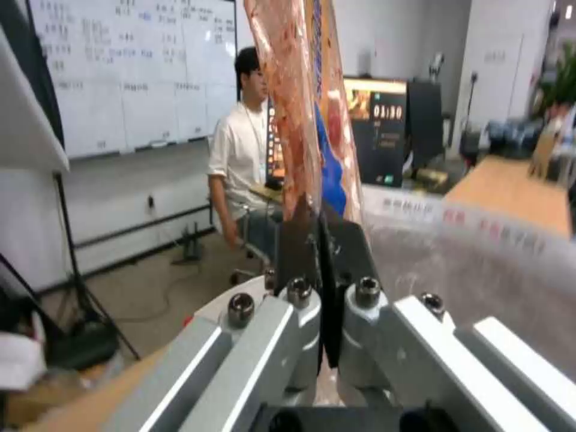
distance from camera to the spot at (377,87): 1.36 m.
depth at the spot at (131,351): 1.83 m.
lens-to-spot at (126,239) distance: 2.67 m.
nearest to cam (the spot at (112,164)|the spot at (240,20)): The spot at (112,164).
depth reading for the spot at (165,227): 2.91 m.
